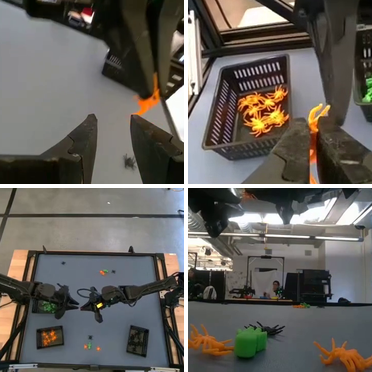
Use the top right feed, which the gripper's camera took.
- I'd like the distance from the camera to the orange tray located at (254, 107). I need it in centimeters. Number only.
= 42
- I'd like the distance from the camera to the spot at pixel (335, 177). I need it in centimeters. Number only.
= 7
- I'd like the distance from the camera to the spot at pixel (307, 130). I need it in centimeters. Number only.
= 9
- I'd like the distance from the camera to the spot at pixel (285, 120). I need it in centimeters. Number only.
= 38
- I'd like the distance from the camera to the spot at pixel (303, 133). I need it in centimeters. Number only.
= 9
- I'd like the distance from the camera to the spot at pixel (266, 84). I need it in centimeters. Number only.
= 44
